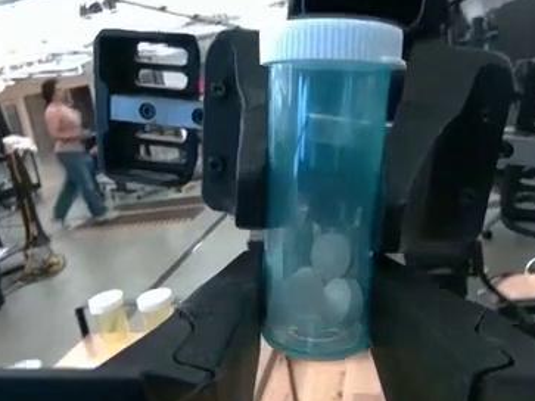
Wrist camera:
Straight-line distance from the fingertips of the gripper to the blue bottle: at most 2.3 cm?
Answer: no
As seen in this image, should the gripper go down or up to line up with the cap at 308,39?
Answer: up
